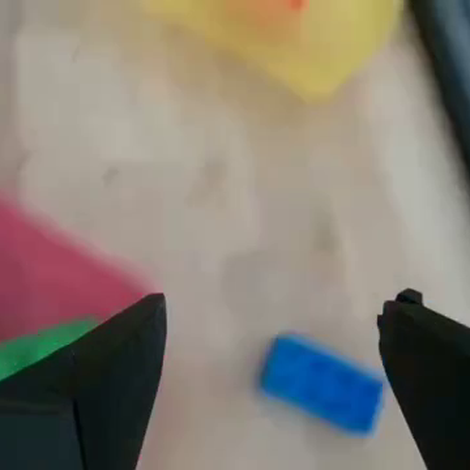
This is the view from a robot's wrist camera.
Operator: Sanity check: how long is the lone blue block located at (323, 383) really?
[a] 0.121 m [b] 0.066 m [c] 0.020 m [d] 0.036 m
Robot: [b]
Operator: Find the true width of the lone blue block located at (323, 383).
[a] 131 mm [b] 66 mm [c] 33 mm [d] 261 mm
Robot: [c]
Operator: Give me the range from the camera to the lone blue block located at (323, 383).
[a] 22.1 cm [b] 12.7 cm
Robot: [a]
